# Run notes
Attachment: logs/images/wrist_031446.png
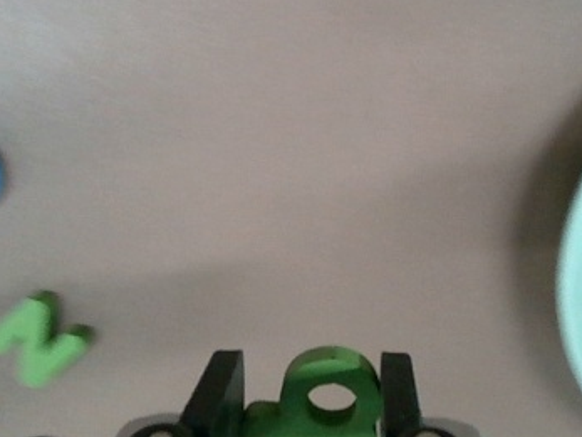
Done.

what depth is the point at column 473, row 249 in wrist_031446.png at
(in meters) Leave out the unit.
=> 0.268
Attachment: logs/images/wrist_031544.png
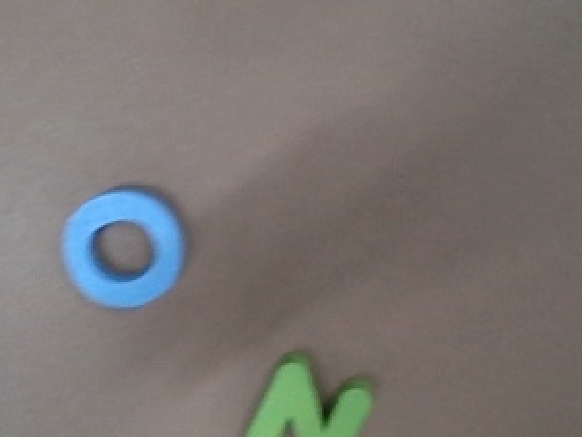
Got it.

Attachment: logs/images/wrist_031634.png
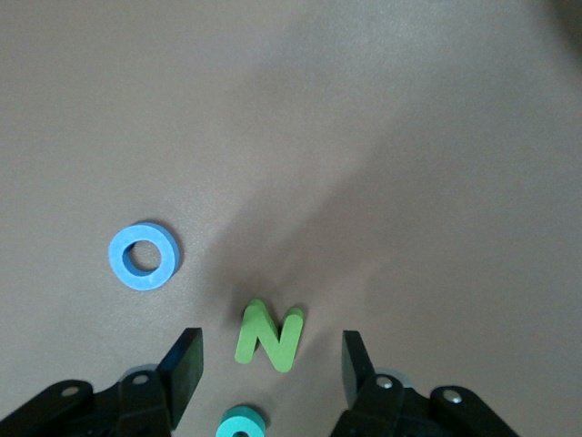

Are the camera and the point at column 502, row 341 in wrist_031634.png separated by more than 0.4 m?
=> no
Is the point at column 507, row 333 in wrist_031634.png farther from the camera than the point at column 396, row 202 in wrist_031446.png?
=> no
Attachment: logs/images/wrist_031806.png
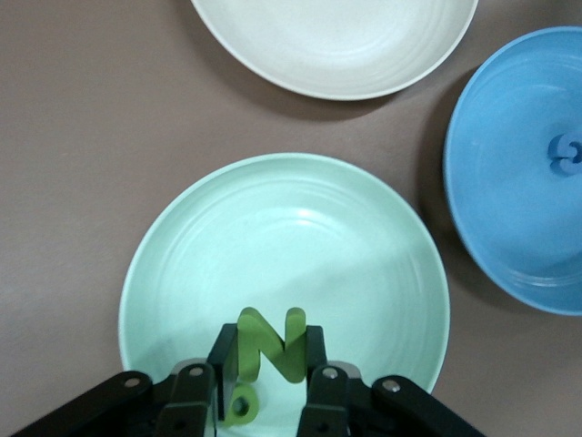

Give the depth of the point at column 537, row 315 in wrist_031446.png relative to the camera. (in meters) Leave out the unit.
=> 0.276
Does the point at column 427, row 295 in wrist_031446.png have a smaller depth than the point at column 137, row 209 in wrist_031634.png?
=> no
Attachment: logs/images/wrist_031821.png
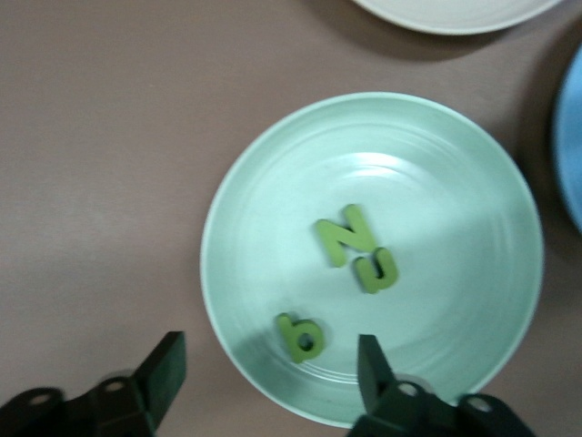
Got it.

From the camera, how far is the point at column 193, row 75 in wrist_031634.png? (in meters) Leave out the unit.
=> 0.163
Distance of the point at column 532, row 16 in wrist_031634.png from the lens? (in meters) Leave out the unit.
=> 0.159
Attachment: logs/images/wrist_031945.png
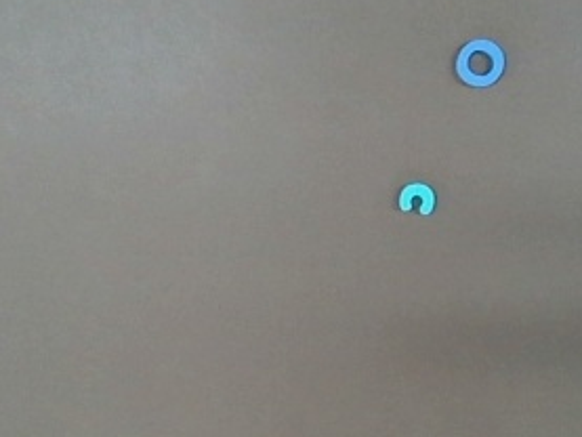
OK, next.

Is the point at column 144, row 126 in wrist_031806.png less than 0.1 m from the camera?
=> no
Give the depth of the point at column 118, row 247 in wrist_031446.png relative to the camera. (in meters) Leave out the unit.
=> 0.273
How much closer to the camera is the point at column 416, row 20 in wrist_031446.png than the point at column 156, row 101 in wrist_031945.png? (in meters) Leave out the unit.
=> 0.360
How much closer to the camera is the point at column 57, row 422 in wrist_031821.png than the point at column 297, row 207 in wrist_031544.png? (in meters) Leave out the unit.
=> 0.113
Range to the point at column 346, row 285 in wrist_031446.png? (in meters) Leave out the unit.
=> 0.275
